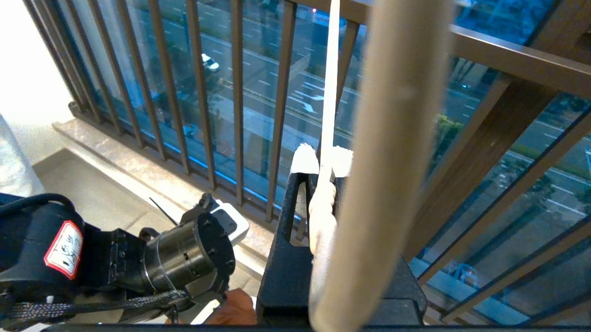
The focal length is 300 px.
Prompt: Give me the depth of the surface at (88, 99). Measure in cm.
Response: 126.8 cm

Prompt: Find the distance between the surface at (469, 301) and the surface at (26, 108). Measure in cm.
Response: 183.2 cm

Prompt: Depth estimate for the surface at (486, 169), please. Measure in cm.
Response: 57.8 cm

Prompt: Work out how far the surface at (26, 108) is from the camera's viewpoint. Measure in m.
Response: 1.280 m

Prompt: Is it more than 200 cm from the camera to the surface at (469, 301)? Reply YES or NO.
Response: NO

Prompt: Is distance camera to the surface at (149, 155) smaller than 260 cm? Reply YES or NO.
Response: YES

